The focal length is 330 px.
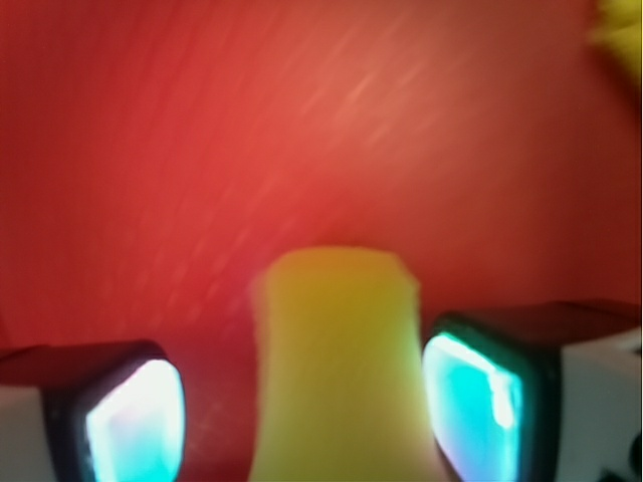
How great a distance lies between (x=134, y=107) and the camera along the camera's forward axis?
0.083 metres

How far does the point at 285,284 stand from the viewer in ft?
0.283

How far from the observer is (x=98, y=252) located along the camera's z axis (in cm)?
8.8

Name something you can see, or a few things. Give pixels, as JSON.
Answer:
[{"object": "green sponge", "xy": [340, 371]}]

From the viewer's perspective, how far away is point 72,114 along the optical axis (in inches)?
3.30

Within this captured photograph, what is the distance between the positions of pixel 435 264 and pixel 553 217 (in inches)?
1.27

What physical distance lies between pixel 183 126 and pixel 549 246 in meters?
0.099

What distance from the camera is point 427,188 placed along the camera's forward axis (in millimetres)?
84

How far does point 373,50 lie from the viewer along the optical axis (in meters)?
0.079

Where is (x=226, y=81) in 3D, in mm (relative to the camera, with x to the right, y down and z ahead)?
(-20, -41, 82)

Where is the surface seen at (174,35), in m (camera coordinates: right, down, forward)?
(-0.033, -0.053, 0.080)

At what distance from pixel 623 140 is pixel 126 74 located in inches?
5.04

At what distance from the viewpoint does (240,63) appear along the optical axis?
0.081 meters

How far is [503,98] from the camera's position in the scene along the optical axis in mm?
78

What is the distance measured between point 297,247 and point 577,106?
0.079m
